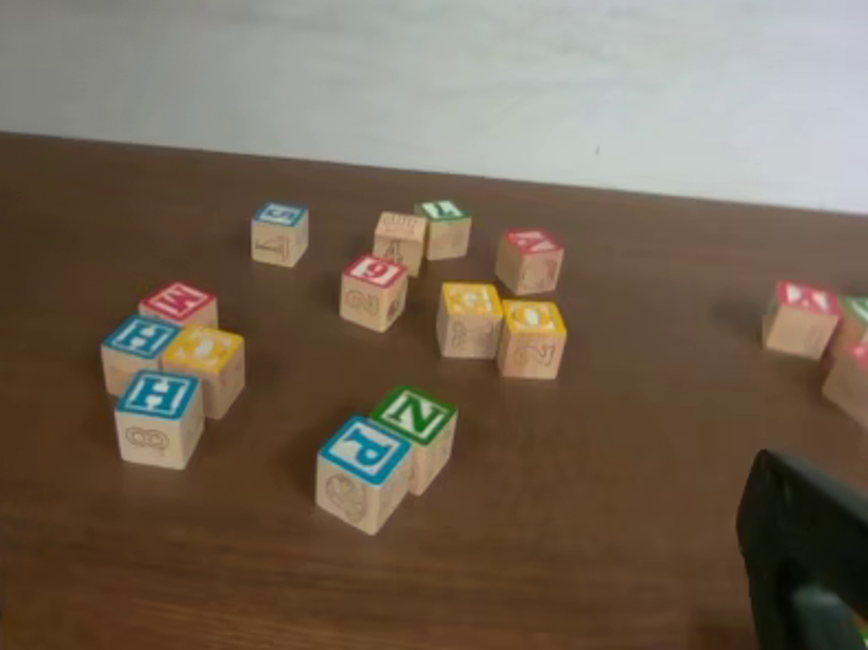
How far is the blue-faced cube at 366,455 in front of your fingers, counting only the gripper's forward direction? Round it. 6 inches forward.
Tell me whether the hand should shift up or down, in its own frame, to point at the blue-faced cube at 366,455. Down.
